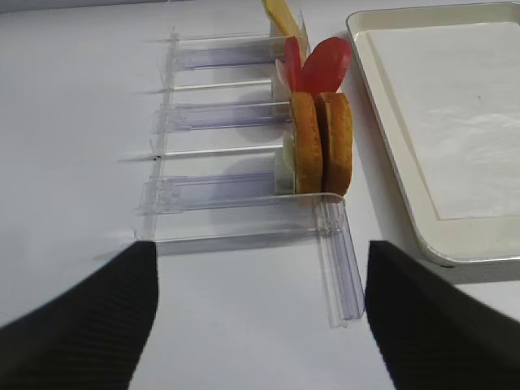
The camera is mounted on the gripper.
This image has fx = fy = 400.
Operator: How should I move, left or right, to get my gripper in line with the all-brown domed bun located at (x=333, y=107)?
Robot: Relative to the end effector, the all-brown domed bun located at (x=333, y=107) falls on the right.
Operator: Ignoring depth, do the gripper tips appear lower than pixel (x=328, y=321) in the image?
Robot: No.
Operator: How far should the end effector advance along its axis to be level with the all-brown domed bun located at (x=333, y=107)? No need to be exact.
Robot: Along the gripper's pointing direction, the all-brown domed bun located at (x=333, y=107) lies ahead of the fingertips by 21cm.
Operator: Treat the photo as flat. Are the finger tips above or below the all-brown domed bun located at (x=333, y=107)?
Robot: The finger tips appear below the all-brown domed bun located at (x=333, y=107) in the photo.
